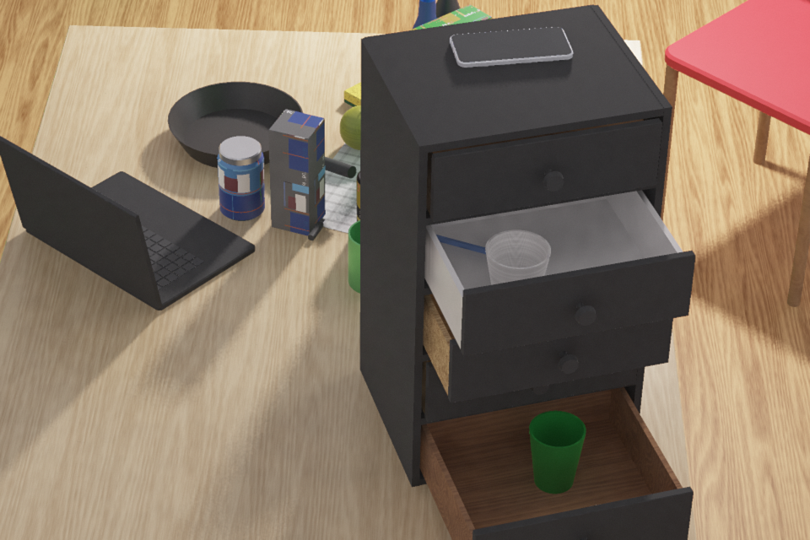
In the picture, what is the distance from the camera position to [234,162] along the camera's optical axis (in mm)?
3592

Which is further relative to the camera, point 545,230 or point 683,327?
point 683,327

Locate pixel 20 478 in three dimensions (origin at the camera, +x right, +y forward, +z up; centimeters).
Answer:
(-55.7, 315.1, -30.3)

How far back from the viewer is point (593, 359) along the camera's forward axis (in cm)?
295.1

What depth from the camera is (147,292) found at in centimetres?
345.1

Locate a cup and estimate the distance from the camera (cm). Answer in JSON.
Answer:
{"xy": [516, 256], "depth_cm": 292.5}

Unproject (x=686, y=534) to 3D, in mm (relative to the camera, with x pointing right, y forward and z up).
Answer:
(392, 3031, -369)

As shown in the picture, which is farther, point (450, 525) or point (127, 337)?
point (127, 337)

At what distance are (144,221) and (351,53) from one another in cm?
65.5

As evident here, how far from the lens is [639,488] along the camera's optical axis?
3133 millimetres

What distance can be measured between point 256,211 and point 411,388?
0.712 m

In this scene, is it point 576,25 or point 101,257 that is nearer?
point 576,25

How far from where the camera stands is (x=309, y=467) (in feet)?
10.435

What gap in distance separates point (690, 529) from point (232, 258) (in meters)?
0.921

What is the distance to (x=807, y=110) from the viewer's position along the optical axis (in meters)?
4.420

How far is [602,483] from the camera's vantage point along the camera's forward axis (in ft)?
10.300

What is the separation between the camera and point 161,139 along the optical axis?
151.93 inches

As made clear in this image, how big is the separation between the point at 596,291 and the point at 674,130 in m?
2.429
